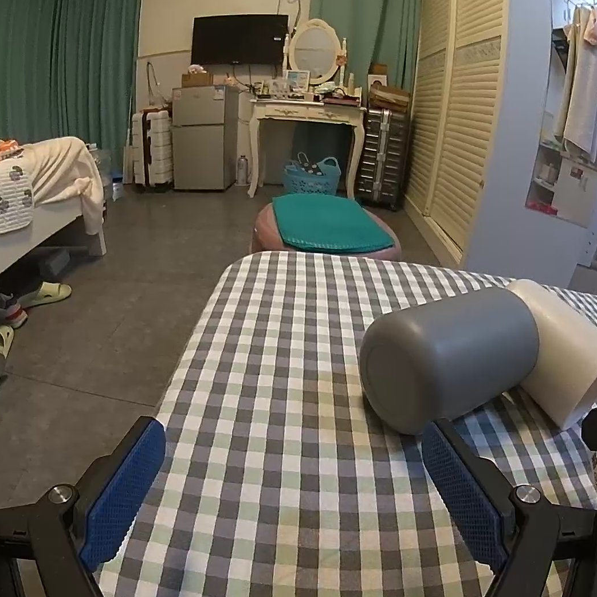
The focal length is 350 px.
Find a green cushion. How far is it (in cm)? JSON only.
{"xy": [329, 223], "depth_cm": 59.7}
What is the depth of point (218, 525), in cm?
14.1
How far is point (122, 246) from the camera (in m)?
1.64
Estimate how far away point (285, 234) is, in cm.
54.3
